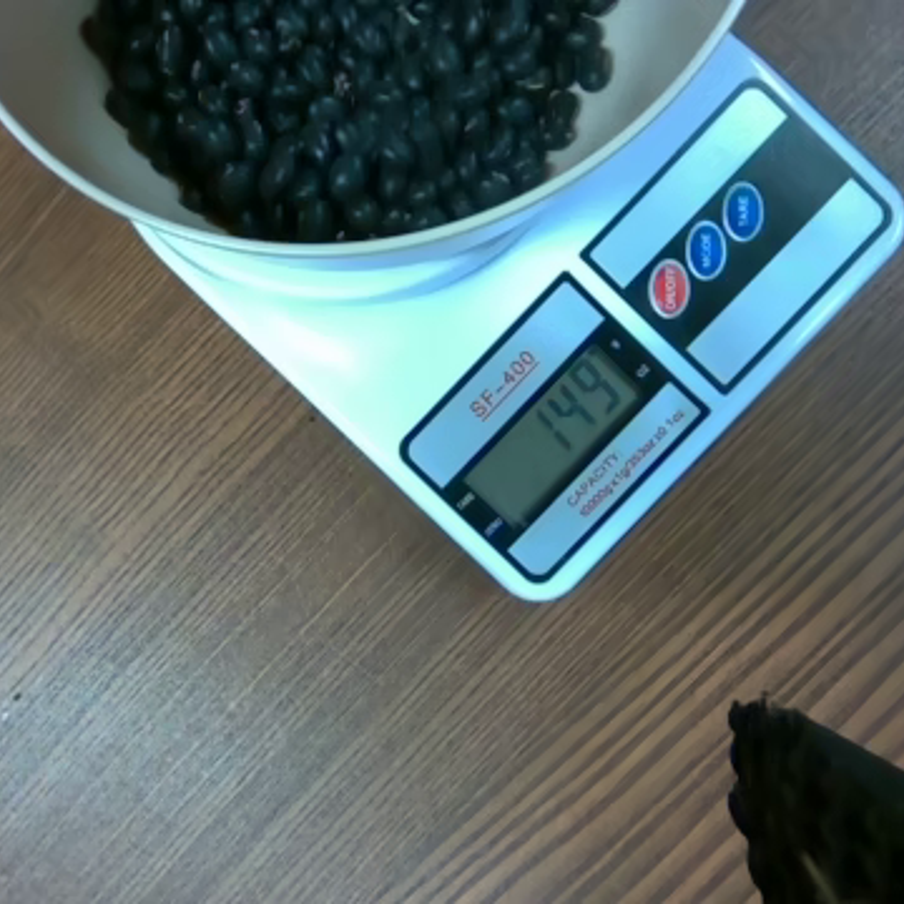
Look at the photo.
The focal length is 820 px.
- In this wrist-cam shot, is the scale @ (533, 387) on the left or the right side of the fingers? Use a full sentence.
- The side of the gripper that the scale is on is the right.
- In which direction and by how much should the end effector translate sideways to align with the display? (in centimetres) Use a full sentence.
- Measured left/right from the fingertips, the display sits 5.9 cm to the right.
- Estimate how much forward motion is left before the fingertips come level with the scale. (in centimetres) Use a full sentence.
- To be level with the scale, the gripper must still advance 13.7 cm.
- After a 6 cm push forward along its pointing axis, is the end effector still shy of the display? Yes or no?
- yes
